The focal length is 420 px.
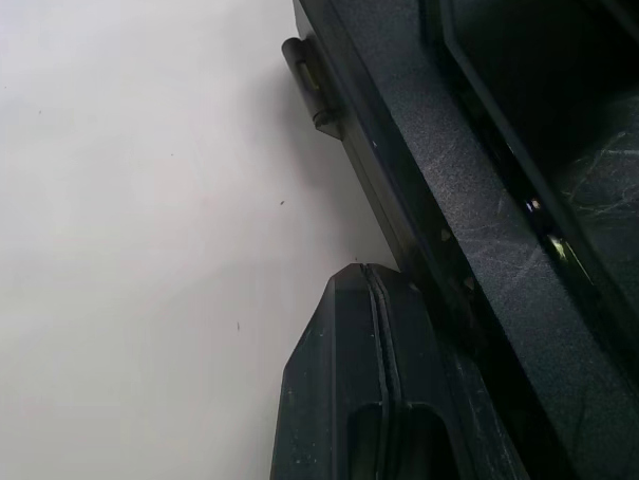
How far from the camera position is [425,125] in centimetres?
8.0

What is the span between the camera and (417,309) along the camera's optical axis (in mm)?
71

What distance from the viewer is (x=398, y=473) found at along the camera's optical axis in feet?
0.198

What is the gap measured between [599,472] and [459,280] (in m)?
0.034

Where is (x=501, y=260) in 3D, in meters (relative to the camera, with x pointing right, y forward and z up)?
(0.030, 0.069, -0.004)

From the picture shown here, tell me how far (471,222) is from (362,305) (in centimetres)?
2.4

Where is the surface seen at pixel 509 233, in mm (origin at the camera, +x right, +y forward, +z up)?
(33, 71, 1)

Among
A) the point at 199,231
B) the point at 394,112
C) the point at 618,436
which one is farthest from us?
the point at 199,231

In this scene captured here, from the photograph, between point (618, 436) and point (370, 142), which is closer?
point (618, 436)

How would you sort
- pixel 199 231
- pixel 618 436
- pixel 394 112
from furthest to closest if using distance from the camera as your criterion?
pixel 199 231 → pixel 394 112 → pixel 618 436

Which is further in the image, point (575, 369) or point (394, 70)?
point (394, 70)

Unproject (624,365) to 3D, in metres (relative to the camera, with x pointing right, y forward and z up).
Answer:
(0.047, 0.063, -0.019)

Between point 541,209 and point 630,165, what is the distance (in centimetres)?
1.8

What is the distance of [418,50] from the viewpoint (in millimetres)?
84

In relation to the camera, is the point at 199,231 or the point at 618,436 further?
the point at 199,231

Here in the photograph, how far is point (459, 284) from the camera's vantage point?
71 mm

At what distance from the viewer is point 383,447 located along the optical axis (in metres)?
0.059

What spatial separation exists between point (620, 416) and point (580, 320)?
1.5 cm

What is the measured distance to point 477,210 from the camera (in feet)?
0.239

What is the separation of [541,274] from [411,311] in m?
0.022

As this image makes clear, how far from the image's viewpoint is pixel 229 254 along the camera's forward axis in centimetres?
10.6

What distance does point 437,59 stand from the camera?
8.3cm
